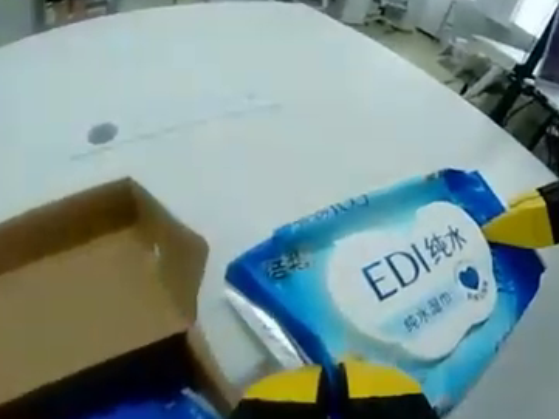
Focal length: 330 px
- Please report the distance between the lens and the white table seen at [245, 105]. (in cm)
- 42cm
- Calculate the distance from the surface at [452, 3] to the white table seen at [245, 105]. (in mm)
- 4789mm
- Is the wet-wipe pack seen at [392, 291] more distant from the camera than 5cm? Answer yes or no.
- yes
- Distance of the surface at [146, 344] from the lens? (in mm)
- 124mm
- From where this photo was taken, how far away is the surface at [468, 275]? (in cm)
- 15cm
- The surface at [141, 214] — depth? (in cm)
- 23cm
